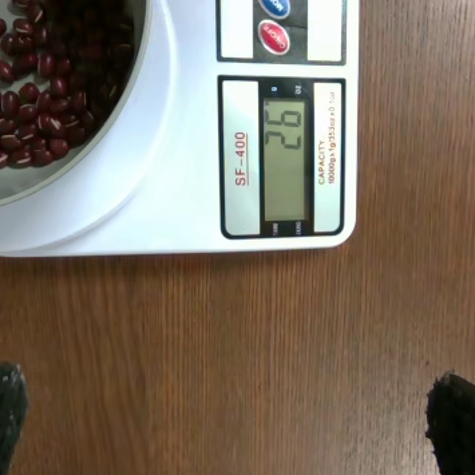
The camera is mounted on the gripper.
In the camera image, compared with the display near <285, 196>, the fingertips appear lower.
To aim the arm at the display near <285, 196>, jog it 2.3 centimetres to the right and 0.6 centimetres up.
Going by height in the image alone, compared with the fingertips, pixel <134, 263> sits higher.
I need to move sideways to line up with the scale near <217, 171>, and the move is 0.7 centimetres to the left.
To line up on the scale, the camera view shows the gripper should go up.
